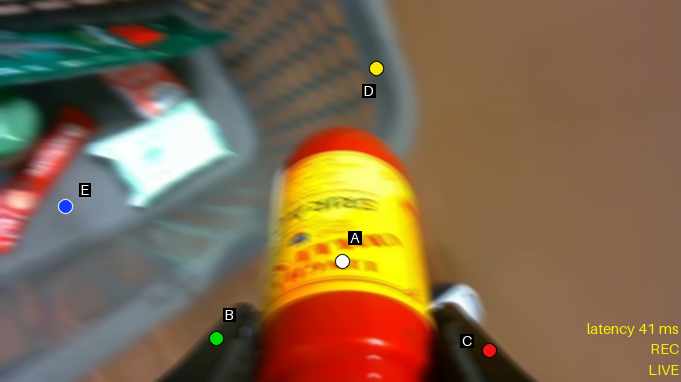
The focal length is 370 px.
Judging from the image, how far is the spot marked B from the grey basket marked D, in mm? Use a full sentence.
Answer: The grey basket marked D lies at a distance from the spot marked B of about 325 millimetres.
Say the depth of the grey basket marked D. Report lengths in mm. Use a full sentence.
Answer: Seen from the camera, the grey basket marked D lies at a depth of 357 millimetres.
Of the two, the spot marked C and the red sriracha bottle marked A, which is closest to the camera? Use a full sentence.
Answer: Between the red sriracha bottle marked A and the spot marked C, the nearer to the camera turns out to be the spot marked C.
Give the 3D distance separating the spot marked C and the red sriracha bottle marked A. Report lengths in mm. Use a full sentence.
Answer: The segment joining the spot marked C and the red sriracha bottle marked A has a length of 38 millimetres.
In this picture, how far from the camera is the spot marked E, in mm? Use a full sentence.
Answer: From where the picture was taken, the spot marked E is about 380 millimetres away.
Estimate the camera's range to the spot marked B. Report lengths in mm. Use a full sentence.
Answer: The z-distance from the camera to the spot marked B is 73 millimetres.
